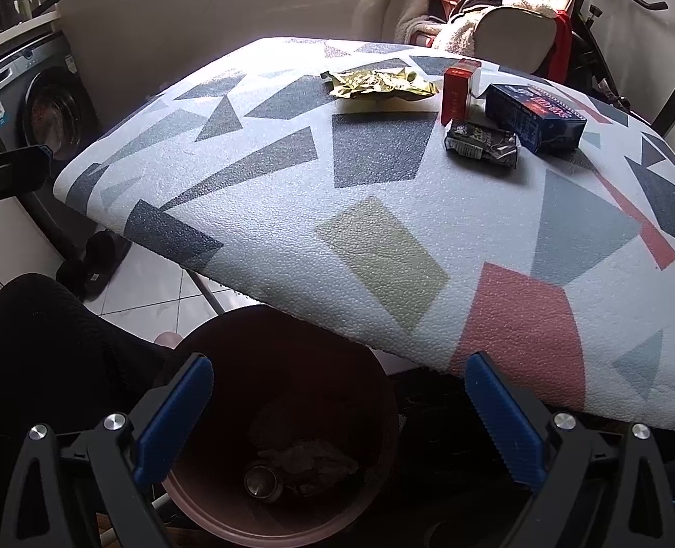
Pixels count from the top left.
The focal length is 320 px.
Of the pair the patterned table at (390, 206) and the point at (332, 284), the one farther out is the patterned table at (390, 206).
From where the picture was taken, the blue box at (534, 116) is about 0.218 metres away.
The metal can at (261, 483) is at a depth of 0.342 metres.
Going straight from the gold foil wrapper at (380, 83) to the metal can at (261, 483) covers 0.500 metres.
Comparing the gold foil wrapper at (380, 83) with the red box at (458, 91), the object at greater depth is the gold foil wrapper.
